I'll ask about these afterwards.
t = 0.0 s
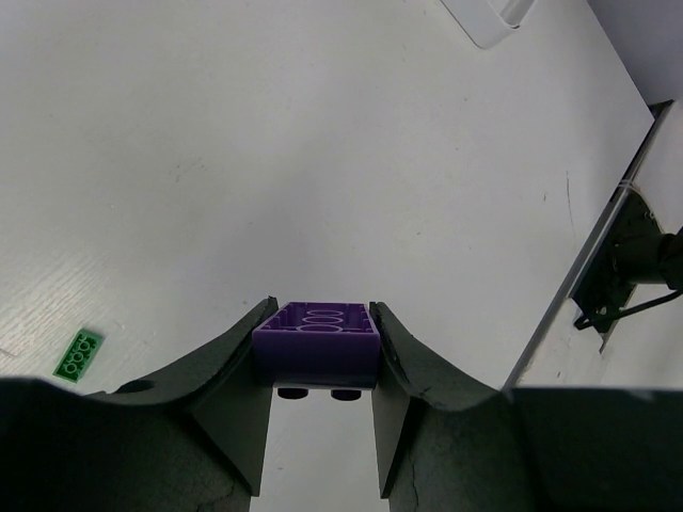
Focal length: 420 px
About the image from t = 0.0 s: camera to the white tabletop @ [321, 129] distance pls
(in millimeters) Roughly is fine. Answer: 375mm
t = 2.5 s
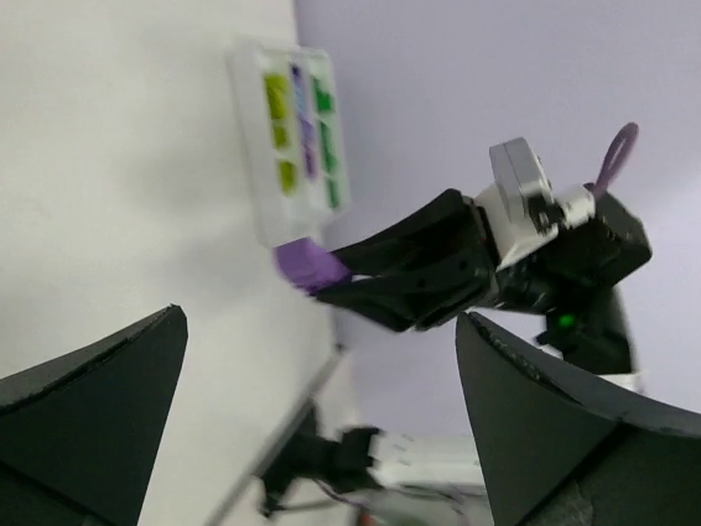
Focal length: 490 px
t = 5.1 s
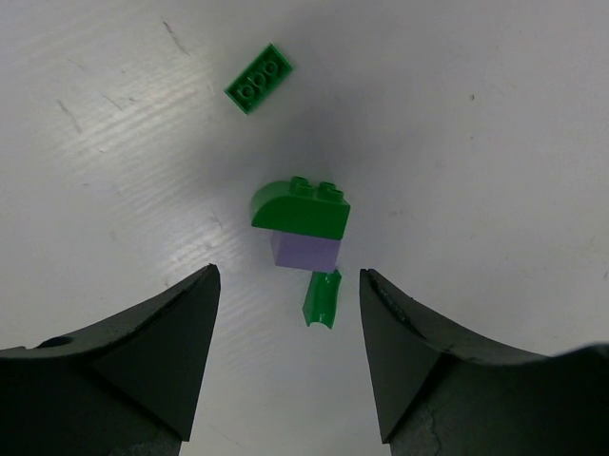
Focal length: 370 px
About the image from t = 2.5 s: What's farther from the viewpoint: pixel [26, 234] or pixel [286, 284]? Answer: Pixel [286, 284]
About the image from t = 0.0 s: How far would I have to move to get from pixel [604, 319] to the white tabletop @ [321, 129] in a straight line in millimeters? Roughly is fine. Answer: 426mm
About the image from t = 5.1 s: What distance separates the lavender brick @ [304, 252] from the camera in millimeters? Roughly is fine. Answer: 192mm
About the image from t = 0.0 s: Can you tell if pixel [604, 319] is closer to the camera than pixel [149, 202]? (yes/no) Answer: No
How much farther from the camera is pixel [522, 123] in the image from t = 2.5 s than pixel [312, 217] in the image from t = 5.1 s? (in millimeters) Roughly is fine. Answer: 591mm
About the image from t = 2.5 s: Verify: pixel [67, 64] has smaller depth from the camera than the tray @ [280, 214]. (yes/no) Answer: Yes
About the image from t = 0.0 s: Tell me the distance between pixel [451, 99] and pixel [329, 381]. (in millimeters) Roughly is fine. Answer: 413mm
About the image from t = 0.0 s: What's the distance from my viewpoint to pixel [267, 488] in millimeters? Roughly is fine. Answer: 340mm
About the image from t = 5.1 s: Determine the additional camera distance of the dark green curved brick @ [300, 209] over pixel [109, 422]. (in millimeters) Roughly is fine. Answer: 117mm
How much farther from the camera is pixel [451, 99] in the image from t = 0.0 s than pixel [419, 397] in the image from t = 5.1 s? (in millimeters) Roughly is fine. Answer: 365mm
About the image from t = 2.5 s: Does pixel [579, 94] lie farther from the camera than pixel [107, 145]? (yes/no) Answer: Yes
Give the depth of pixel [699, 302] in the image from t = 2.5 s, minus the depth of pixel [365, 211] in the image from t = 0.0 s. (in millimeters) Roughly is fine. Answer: 388mm
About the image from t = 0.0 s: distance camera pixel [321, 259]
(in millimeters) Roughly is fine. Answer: 370mm
